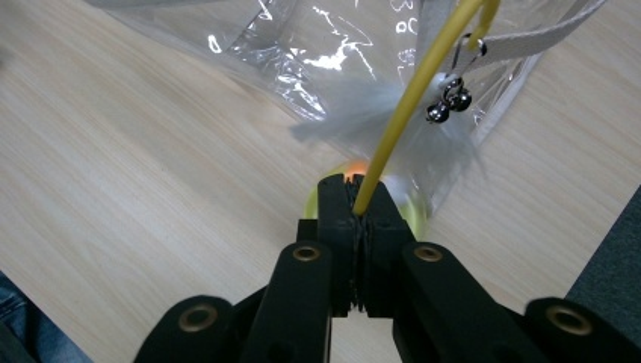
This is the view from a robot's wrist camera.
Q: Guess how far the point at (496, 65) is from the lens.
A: 297 mm.
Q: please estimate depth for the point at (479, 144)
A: 287 mm.
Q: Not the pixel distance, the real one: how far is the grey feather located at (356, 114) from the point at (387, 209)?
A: 217 mm.
